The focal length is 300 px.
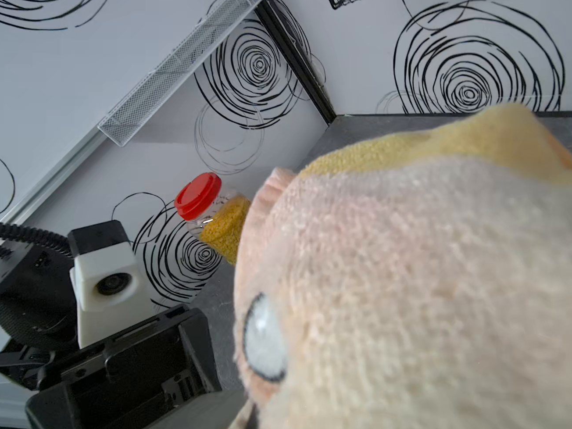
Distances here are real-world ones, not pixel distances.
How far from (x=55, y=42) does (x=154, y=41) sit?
0.587 feet

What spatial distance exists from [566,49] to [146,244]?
0.885 metres

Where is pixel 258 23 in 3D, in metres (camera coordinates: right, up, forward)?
(-0.070, 0.469, 0.763)

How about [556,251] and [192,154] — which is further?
[192,154]

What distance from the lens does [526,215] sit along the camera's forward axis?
48mm

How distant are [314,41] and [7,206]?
2.501ft

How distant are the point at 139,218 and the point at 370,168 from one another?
0.764 metres

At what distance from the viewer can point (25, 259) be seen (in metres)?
0.244

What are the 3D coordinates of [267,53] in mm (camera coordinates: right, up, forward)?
(-49, 412, 795)

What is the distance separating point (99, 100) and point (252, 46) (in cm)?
38.1

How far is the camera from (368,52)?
66.2 cm

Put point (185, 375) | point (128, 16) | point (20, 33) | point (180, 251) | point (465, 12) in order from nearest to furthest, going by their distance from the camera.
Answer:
1. point (185, 375)
2. point (465, 12)
3. point (20, 33)
4. point (128, 16)
5. point (180, 251)

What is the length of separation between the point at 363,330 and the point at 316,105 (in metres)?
0.918

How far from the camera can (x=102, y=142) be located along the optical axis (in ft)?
2.157

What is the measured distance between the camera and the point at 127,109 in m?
0.620

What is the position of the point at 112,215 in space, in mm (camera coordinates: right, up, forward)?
(-398, -1, 705)

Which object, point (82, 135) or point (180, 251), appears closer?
point (82, 135)

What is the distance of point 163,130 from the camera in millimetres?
714

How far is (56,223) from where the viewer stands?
65.5cm

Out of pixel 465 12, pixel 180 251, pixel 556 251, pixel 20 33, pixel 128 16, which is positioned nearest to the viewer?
pixel 556 251

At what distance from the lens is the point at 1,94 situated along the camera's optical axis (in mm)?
568

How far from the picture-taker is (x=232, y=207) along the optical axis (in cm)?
65.2
